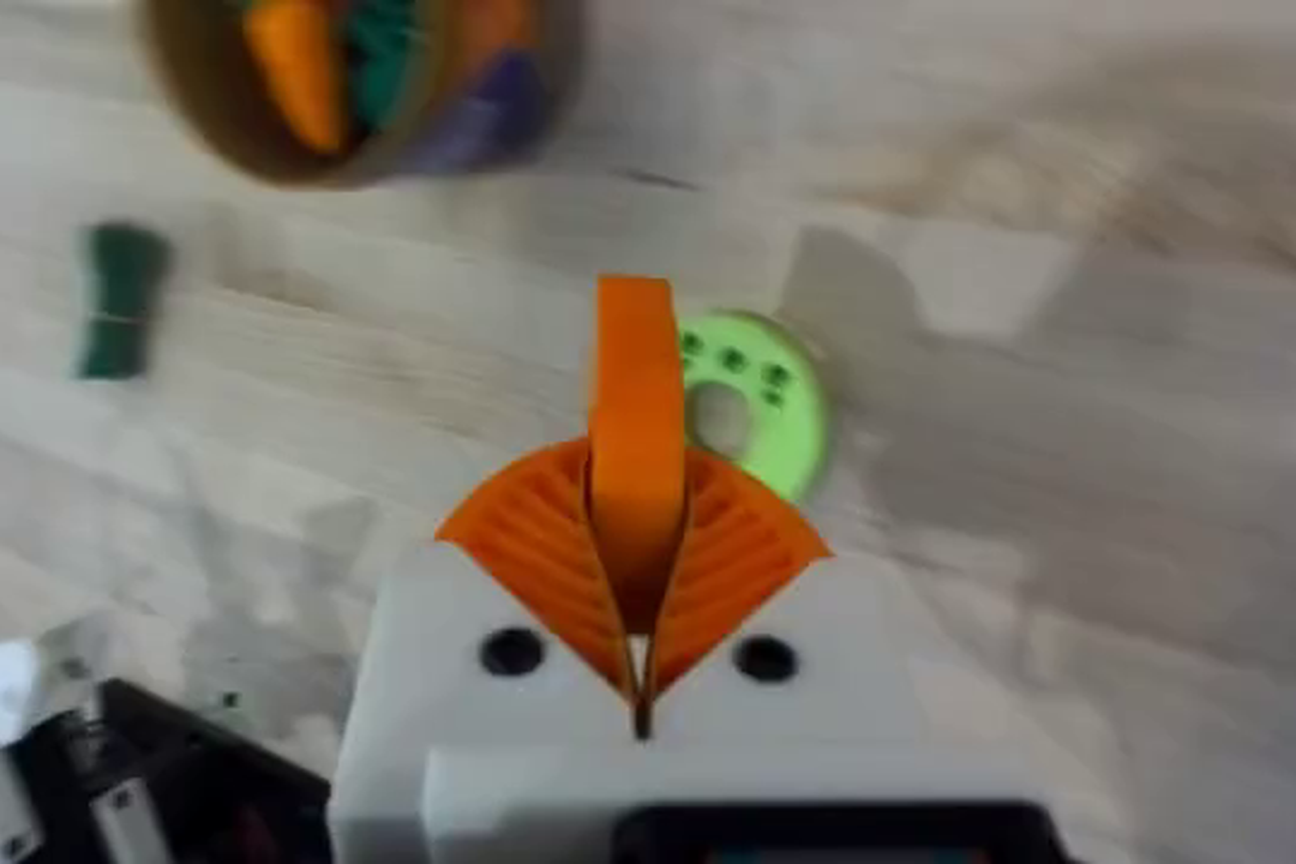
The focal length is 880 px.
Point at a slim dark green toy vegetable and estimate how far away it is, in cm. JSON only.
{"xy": [116, 298], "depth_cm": 49.6}
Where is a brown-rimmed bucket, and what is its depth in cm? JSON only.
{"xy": [356, 82], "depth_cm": 33.5}
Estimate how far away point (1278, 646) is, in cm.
31.4
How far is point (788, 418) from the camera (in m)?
0.350
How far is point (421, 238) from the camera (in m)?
0.427
